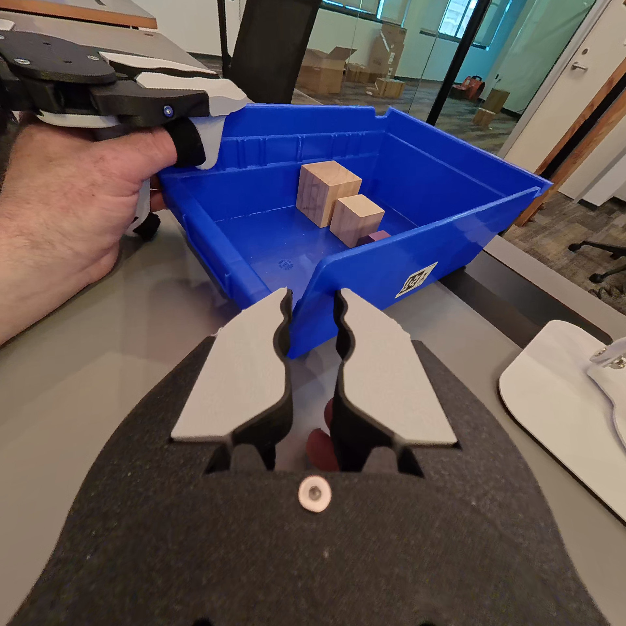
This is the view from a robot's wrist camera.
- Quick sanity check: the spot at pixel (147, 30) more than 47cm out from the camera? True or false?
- true
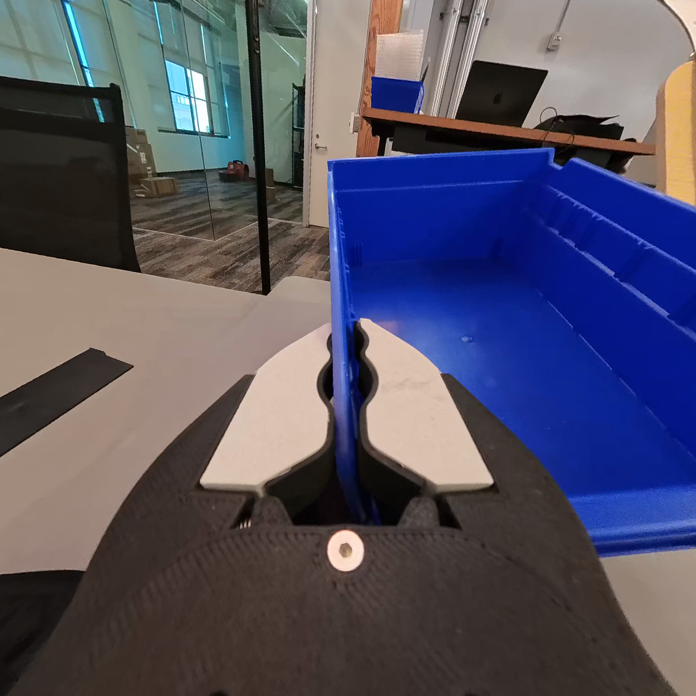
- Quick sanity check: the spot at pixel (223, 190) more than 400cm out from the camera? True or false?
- true
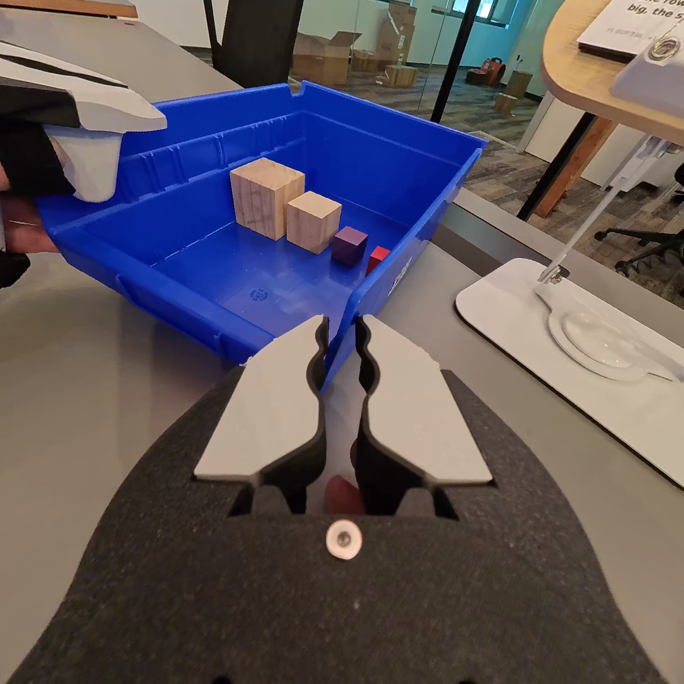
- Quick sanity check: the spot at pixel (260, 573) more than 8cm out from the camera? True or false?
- false
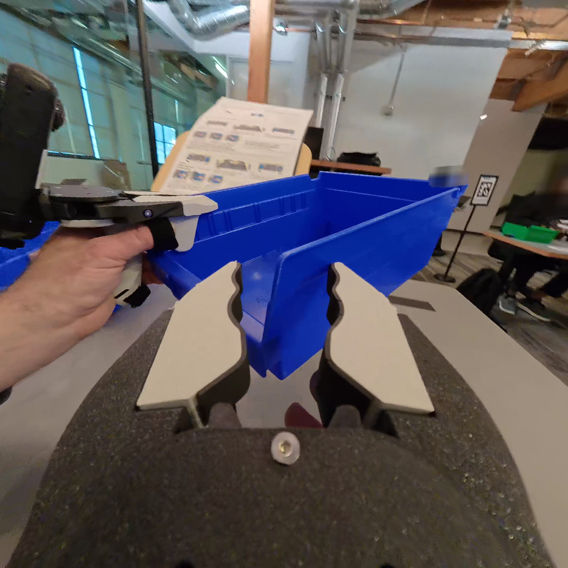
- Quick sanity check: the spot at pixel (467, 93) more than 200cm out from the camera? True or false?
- true
